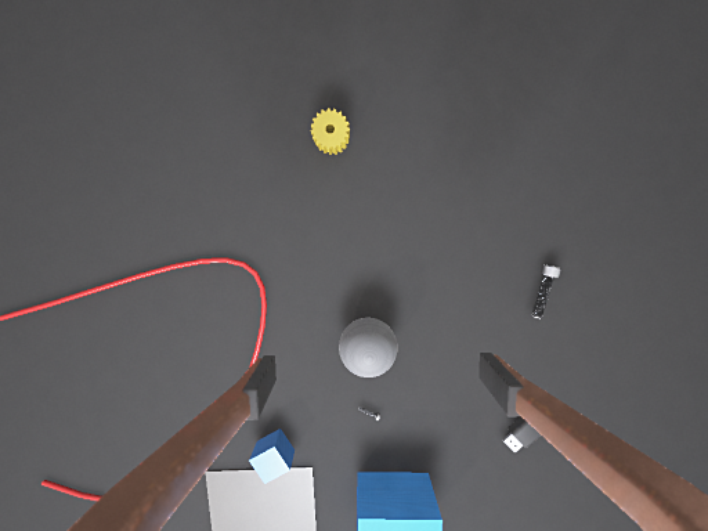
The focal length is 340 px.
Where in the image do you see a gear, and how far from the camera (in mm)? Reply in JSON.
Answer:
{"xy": [329, 123], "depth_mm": 228}

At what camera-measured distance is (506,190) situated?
25.8 cm

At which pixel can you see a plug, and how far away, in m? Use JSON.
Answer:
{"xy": [520, 434], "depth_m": 0.276}

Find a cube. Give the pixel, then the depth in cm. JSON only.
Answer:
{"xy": [273, 455], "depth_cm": 26.3}

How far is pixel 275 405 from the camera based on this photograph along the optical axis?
28.2 centimetres

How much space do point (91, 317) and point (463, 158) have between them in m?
0.311

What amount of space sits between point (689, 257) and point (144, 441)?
46.0cm

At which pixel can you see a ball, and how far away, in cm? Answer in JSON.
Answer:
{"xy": [368, 347], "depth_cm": 23.1}

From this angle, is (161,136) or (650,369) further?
(650,369)

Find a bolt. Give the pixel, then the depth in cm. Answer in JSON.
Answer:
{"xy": [545, 289], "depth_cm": 26.0}

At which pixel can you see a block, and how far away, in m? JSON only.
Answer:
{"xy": [396, 502], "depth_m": 0.261}

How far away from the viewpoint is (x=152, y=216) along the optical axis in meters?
0.259

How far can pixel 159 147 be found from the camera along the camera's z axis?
0.251 meters

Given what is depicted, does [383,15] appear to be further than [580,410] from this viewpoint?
No

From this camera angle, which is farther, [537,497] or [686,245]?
[537,497]

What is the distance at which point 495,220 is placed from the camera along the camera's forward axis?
26.1 centimetres

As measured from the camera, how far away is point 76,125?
24.9 cm

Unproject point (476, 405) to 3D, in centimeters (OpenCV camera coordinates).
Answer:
(10.1, 11.5, 28.3)

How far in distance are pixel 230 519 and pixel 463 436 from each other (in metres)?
0.211

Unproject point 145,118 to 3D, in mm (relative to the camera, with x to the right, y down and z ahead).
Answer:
(-150, -106, 248)

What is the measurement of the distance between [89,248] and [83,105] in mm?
103

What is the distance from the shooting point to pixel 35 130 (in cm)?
24.9

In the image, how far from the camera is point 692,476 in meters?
0.294
